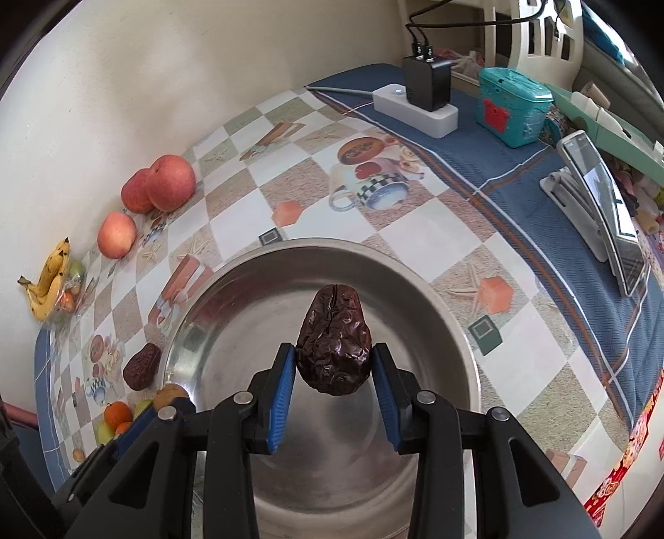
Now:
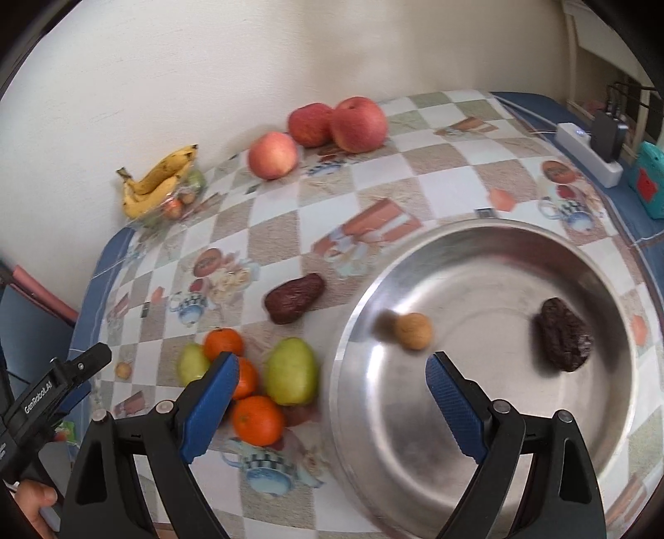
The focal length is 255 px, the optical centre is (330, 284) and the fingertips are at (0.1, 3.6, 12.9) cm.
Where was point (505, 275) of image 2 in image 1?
[288, 296]
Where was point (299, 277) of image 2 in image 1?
[140, 350]
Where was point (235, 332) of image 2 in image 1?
[122, 403]
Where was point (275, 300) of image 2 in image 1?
[127, 374]
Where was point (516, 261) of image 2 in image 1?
[301, 278]
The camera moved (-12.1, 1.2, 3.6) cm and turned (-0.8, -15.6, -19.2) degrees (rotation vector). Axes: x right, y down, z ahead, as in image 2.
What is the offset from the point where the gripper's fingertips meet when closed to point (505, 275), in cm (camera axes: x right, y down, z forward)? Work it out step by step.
Same point in image 1: (288, 296)
Lens distortion: too large to triangulate
Depth ≈ 16.9 cm
Right of the camera ≈ 13.9 cm
Down from the camera ≈ -0.8 cm
Offset = (right, down, depth) − fingertips = (13.9, -0.8, 16.9) − (0.1, 3.6, 12.9) = (13.8, -4.4, 4.0) cm
Would closing now pinch that exact spot? no
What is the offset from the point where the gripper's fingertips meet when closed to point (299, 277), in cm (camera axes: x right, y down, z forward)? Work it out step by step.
Same point in image 1: (140, 350)
Lens distortion: too large to triangulate
Depth ≈ 21.5 cm
Right of the camera = (x − centre x) × depth / focal length = (299 − 330) × 21.5 / 255 = -2.6 cm
Down from the camera = (y − centre y) × depth / focal length = (277 − 284) × 21.5 / 255 = -0.6 cm
Offset = (right, down, depth) − fingertips = (-2.6, -0.6, 21.5) − (0.1, 3.6, 12.9) = (-2.7, -4.2, 8.6) cm
Would closing now pinch that exact spot? no
